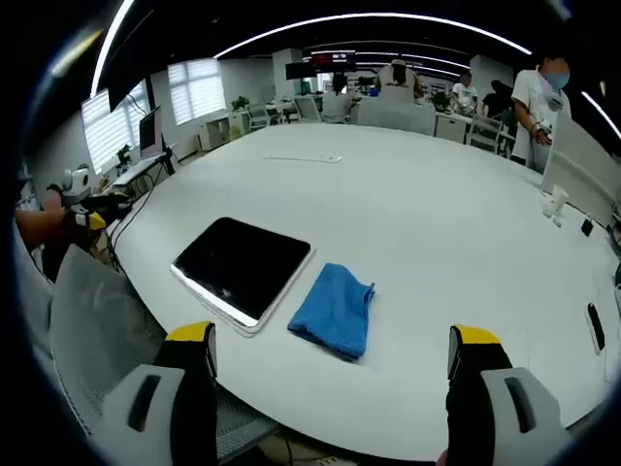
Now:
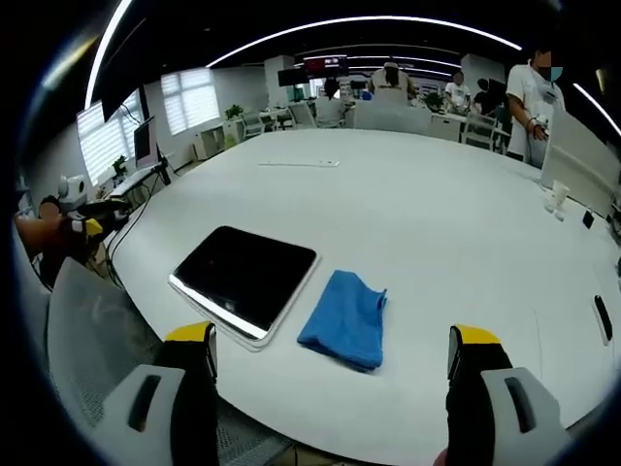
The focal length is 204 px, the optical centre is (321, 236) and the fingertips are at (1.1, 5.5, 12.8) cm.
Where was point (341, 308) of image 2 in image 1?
[330, 299]
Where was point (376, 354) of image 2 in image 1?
[360, 344]
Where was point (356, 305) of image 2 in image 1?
[344, 297]
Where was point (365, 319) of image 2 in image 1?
[352, 311]
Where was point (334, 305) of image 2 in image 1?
[323, 296]
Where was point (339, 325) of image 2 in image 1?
[327, 315]
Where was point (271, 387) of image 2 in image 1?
[260, 372]
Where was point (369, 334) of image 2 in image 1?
[355, 325]
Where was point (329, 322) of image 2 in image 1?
[318, 312]
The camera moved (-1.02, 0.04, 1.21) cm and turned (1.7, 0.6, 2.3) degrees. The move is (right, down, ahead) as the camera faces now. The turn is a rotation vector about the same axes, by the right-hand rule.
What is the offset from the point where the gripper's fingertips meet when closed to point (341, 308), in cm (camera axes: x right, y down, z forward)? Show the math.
In image 1: (330, 299)
Lens distortion: small
Without the rotation = (330, 299) rotated by (-1.7, -0.6, -2.3) degrees = (331, 305)
Parallax in x = 331 - 341 = -10 px
Pixels from centre = 331 - 321 = 10 px
Depth = (focal length * move right - pixels from centre * move ahead) / parallax = (204 * (-1.02) - 10 * 1.21) / (-10) = (-208.08 - 12.1) / (-10) = -220.18 / (-10) = 22.0 cm
Right of the camera: about 2.3 cm
Down from the camera: about 8.1 cm
Offset = (right, down, depth) - fingertips = (2.3, 8.1, 22.0) - (1.1, 5.5, 12.8) = (1.2, 2.6, 9.2) cm
Between the fingers? no
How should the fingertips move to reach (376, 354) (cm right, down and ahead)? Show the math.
In image 1: (360, 344)
Lens distortion: too large to triangulate
Depth by eye: about 16.4 cm
Right of the camera: about 5.2 cm
Down from the camera: about 11.2 cm
Offset = (right, down, depth) - fingertips = (5.2, 11.2, 16.4) - (1.1, 5.5, 12.8) = (4.1, 5.7, 3.6) cm
Between the fingers? no
